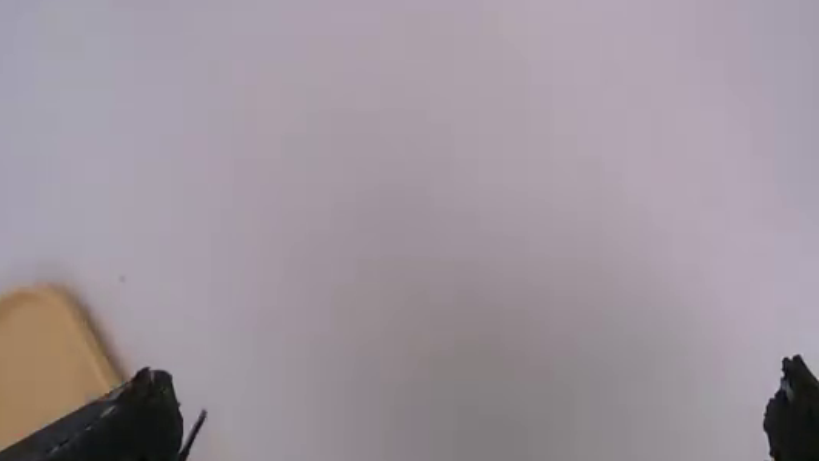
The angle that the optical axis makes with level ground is 70 degrees.
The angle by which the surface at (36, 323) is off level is 6 degrees.
